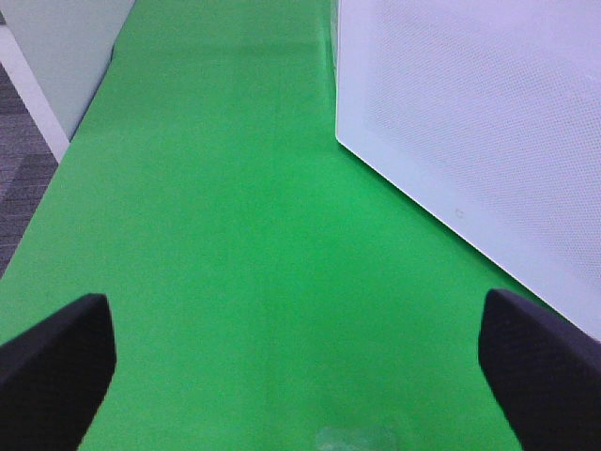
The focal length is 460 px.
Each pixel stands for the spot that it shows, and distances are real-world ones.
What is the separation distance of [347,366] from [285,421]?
0.204 ft

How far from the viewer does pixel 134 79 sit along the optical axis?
698mm

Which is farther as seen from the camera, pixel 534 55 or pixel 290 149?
pixel 290 149

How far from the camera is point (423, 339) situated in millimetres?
377

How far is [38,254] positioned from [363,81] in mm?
371

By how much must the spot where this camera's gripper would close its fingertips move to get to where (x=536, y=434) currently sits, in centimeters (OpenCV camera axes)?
(5.0, 1.6, -2.3)

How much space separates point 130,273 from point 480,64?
354 mm

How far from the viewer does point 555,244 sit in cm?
35.4

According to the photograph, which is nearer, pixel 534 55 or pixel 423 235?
pixel 534 55

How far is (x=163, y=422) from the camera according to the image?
34.7cm

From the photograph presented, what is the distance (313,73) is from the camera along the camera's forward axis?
0.67m

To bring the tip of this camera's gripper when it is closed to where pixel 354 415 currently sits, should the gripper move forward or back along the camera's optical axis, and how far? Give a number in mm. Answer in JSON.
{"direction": "forward", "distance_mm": 218}

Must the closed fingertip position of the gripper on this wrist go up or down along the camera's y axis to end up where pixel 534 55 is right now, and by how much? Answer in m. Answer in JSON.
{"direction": "up", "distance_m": 0.127}

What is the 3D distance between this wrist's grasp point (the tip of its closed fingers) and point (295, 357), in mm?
269

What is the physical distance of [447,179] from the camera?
42.3 centimetres

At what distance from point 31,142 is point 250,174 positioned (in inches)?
72.93

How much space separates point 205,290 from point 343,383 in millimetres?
150

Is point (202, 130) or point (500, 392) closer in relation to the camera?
point (500, 392)

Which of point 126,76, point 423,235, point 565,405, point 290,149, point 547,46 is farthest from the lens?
point 126,76

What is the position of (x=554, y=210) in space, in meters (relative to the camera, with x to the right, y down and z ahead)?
(0.187, 0.004, 0.341)

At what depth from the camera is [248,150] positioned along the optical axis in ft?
1.84

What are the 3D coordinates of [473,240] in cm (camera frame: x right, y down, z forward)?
(16.1, 3.2, 42.8)

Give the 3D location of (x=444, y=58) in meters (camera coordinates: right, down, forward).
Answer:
(0.113, -0.114, 0.362)

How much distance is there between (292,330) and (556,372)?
313 millimetres

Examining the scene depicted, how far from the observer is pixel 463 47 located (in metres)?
0.34

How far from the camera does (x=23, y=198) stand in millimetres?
1767

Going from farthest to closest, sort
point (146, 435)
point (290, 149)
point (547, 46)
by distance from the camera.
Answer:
point (290, 149) > point (146, 435) > point (547, 46)
